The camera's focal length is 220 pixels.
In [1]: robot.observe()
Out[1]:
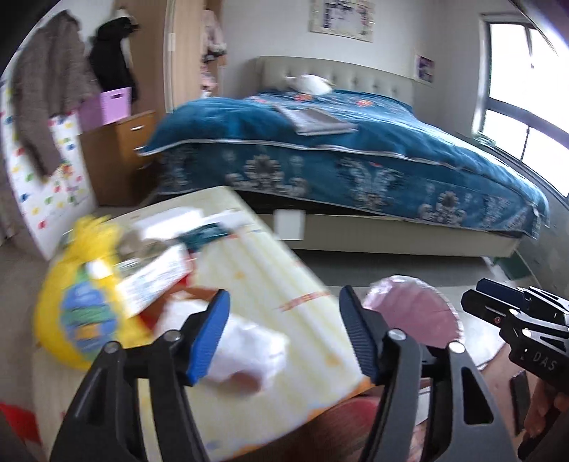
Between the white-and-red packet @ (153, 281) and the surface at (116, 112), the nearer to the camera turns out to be the white-and-red packet @ (153, 281).
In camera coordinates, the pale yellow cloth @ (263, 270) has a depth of 28.6 cm.
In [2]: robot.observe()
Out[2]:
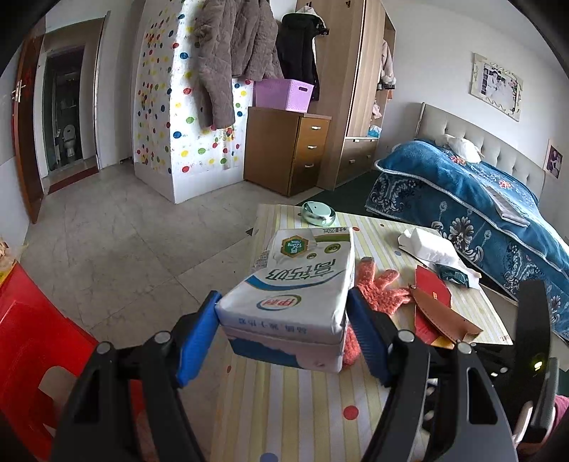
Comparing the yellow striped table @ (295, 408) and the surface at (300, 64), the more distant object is the surface at (300, 64).
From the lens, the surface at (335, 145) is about 149.9 cm away.
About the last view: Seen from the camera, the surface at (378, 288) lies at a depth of 27.1 cm.
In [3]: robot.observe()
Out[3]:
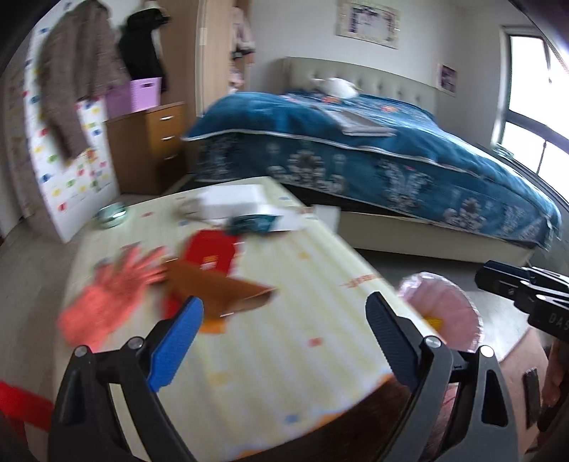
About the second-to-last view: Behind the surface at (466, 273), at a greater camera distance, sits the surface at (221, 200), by 103.6 cm.
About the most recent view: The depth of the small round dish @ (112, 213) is 32.2 cm.
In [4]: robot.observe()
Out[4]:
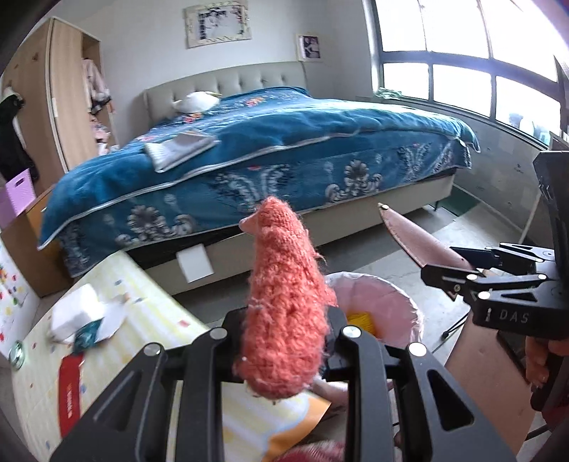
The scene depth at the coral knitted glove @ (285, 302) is 8.0 cm.
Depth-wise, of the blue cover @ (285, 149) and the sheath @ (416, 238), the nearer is the sheath.
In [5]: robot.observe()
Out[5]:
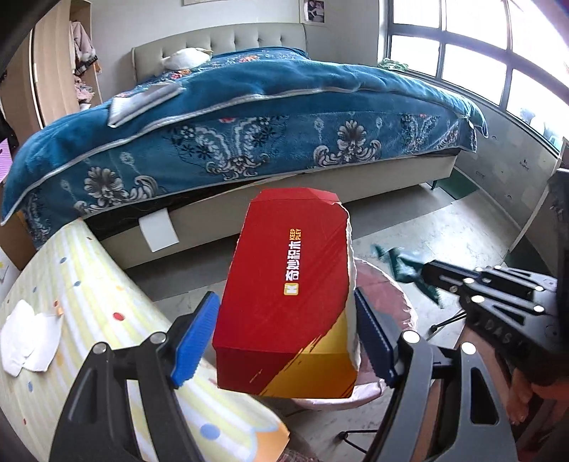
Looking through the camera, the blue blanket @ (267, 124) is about 40.0 cm away.
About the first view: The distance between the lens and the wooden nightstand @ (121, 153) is 97.1 cm.
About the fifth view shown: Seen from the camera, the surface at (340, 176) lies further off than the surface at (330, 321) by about 52.5 cm.
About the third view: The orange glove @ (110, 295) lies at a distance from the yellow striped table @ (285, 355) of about 21.8 cm.
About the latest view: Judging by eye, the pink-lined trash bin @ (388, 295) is 35.2 cm from the camera.
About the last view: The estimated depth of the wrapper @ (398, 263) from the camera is 15.1 cm.
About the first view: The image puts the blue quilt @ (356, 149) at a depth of 49.5 cm.
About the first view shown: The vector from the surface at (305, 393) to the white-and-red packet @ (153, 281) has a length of 17.8 cm.
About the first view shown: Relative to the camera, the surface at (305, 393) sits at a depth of 16.2 cm.
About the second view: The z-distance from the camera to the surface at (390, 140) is 219.9 cm.
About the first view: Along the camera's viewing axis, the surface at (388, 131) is 48.5 cm out.
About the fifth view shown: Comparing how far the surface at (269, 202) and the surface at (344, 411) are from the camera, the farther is the surface at (344, 411).
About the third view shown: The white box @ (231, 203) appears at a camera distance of 34.1 cm.
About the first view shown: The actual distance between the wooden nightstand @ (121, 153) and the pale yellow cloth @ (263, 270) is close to 129.7 cm.
